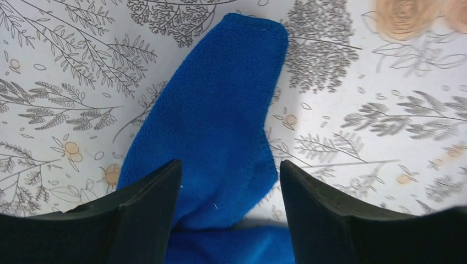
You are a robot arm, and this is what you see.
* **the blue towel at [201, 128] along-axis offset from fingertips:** 29 millimeters
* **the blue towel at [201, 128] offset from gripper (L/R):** 20 millimeters left
